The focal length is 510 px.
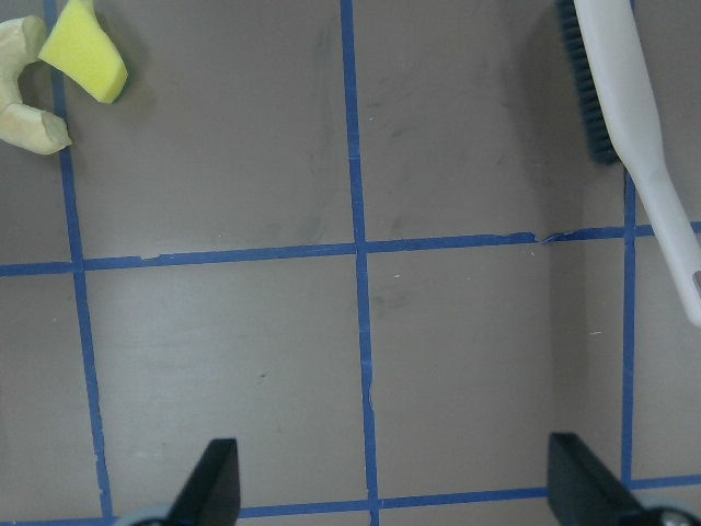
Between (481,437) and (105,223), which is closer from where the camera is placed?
(105,223)

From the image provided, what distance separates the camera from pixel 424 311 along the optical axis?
45.2cm

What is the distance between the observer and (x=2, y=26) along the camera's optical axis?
1.311ft

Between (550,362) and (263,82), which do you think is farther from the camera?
(550,362)

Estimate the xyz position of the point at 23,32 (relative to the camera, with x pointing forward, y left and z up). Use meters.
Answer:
(0.401, 0.267, 0.182)

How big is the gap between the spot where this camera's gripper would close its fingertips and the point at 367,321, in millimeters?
292

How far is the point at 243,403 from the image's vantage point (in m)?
0.459

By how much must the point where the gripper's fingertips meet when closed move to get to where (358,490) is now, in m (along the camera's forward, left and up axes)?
(0.312, 0.009, -0.155)

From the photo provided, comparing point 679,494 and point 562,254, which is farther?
point 679,494

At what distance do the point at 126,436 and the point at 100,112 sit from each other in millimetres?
287

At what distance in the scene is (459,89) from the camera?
0.428 metres

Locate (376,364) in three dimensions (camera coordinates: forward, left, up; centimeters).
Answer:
(45.7, -1.7, -9.5)

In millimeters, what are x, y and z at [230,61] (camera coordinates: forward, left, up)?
(421, 105, 164)

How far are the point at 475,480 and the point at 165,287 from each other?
33.4cm

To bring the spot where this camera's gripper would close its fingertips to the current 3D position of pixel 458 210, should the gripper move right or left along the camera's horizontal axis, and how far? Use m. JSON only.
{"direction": "right", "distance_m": 0.077}

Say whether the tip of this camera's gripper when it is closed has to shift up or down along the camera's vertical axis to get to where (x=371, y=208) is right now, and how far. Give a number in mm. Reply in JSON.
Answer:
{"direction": "up", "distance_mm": 104}

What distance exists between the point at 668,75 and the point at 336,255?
1.062 feet

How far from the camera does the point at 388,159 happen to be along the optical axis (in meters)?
0.434

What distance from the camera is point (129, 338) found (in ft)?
1.471

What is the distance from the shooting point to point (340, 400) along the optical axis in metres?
0.460

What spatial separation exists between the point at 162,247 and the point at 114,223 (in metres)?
0.045

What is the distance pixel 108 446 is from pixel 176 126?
294 millimetres

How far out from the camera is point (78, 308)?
1.456ft

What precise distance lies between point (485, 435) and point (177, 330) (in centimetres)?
29.6

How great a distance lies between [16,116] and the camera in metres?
0.400
